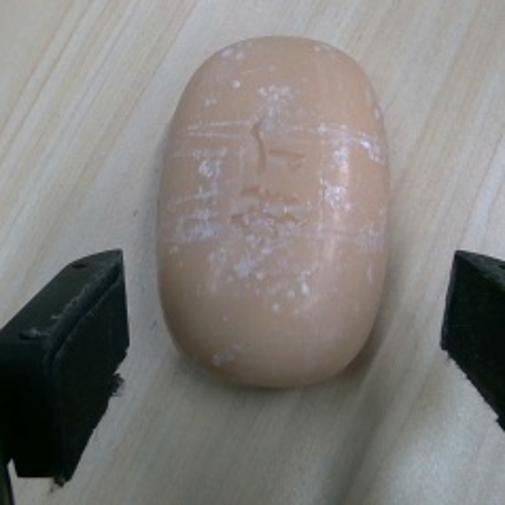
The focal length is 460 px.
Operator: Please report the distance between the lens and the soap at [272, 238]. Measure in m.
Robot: Approximately 0.105 meters
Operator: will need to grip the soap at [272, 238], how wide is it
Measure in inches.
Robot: Approximately 2.2 inches
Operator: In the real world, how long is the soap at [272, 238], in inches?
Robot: Approximately 3.5 inches
